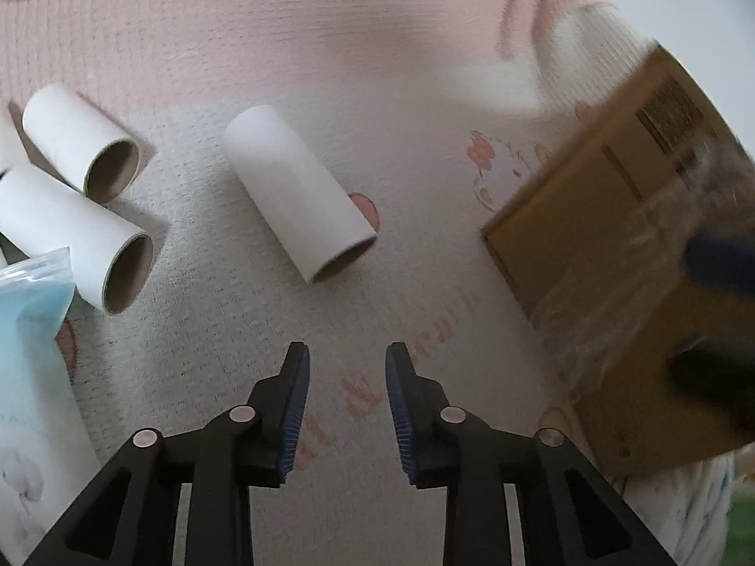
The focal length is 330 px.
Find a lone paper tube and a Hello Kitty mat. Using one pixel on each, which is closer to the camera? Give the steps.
Lone paper tube: pixel (300, 192), depth ≈ 15.6 cm
Hello Kitty mat: pixel (262, 18), depth ≈ 22.6 cm
Comparison: 15.6 < 22.6
Closer: lone paper tube
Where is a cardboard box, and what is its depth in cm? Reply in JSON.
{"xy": [623, 254], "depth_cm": 14.2}
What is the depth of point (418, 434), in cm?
7.3
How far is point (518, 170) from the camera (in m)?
0.314
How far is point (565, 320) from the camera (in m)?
0.184
